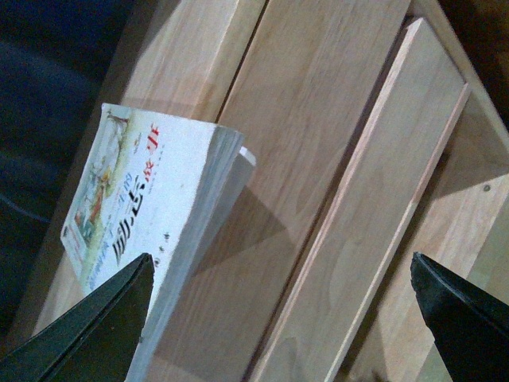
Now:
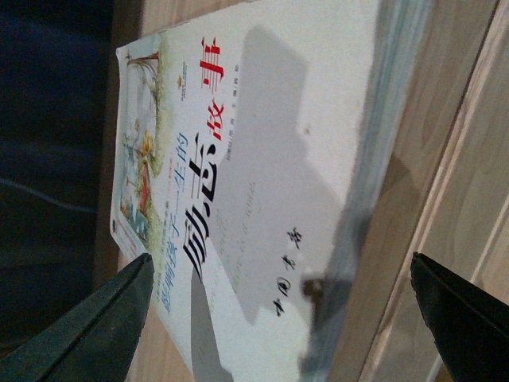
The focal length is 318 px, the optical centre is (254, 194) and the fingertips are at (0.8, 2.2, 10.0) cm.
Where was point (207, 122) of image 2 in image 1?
[143, 170]
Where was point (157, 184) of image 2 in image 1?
[107, 202]
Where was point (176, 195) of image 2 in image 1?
[117, 211]
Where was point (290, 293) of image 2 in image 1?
[159, 264]
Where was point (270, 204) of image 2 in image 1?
[161, 219]
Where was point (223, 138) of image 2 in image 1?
[149, 181]
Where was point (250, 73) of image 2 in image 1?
[168, 151]
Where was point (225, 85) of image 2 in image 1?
[156, 153]
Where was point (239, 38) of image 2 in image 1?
[168, 132]
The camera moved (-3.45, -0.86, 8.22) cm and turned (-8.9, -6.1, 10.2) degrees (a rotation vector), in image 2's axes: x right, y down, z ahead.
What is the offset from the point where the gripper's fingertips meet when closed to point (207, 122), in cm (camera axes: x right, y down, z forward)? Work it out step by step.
Match in image 1: (143, 170)
Lens distortion: small
With the camera's turn undone = (143, 170) rotated by (8.9, 6.1, -10.2) degrees = (171, 138)
Shift in x = 171 - 207 = -36 px
Pixels from centre = 171 - 254 = -83 px
Depth = (focal length * move right - pixels from centre * move ahead) / shift = (318 * (-3.45) - (-83) * 8.22) / (-36) = (-1097.1 - (-682.26)) / (-36) = -414.84 / (-36) = 11.5 cm
Right of the camera = (x - centre x) * depth / focal length = (207 - 254) * 11.5 / 318 = -1.7 cm
Down from the camera = (y - centre y) * depth / focal length = (122 - 194) * 11.5 / 318 = -2.6 cm
From the fingertips = (right, down, depth) - fingertips = (-1.7, -2.6, 11.5) - (0.8, 2.2, 10.0) = (-2.5, -4.8, 1.5) cm
Between the fingers? no
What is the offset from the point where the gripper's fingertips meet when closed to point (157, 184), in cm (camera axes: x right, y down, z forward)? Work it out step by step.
Match in image 1: (107, 202)
Lens distortion: small
With the camera's turn undone = (107, 202) rotated by (8.9, 6.1, -10.2) degrees = (145, 175)
Shift in x = 145 - 157 = -12 px
Pixels from centre = 145 - 254 = -109 px
Depth = (focal length * move right - pixels from centre * move ahead) / shift = (318 * (-3.45) - (-109) * 8.22) / (-12) = (-1097.1 - (-895.98)) / (-12) = -201.12 / (-12) = 16.8 cm
Right of the camera = (x - centre x) * depth / focal length = (157 - 254) * 16.8 / 318 = -5.1 cm
Down from the camera = (y - centre y) * depth / focal length = (184 - 194) * 16.8 / 318 = -0.5 cm
From the fingertips = (right, down, depth) - fingertips = (-5.1, -0.5, 16.8) - (0.8, 2.2, 10.0) = (-5.9, -2.7, 6.8) cm
Between the fingers? no
